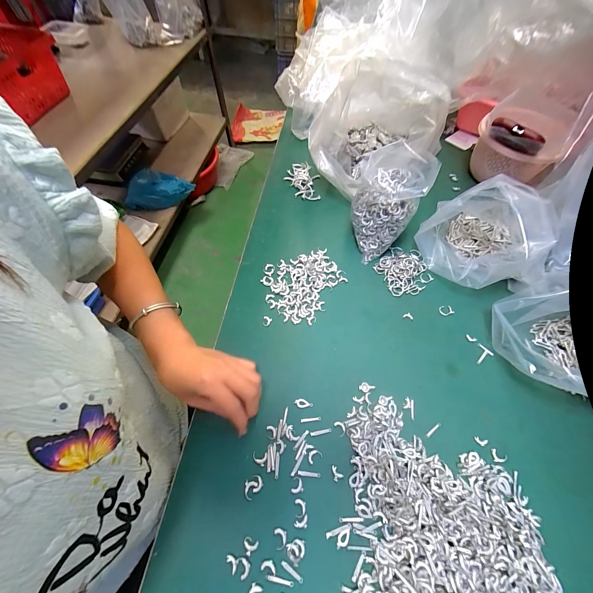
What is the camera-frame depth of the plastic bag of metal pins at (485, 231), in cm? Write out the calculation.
Opposite edges: (414, 236), (556, 236)
Actual size across the view ≈ 20.6 cm
Apparent size = 556 − 414 = 142 px
Focal length ≈ 260 px
Distance = focal length × actual size / apparent size = 260 × 20.6 / 142 = 37.7 cm
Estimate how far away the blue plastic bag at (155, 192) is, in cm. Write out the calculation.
Opposite edges: (127, 189), (194, 189)
Actual size across the view ≈ 29.9 cm
Apparent size = 194 − 127 = 67 px
Distance = focal length × actual size / apparent size = 260 × 29.9 / 67 = 116.0 cm
